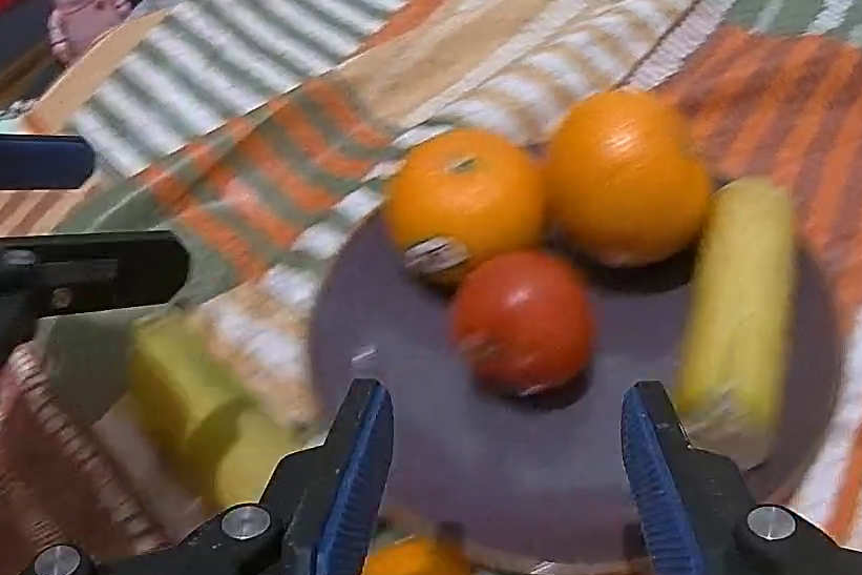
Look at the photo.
With respect to the image's vertical axis, is the plate at pixel column 523, row 483 displaced down or up from the red tomato at pixel column 523, row 326?
down
Looking at the plate at pixel column 523, row 483, would the pink toy have to come closer to the camera or go farther from it to end up there?
closer
quick one: in the image, would the pink toy go down or up to get to the red tomato at pixel column 523, row 326?
down
The red tomato at pixel column 523, row 326 is the goal; which way does the pink toy move relative to the camera: farther or closer?
closer
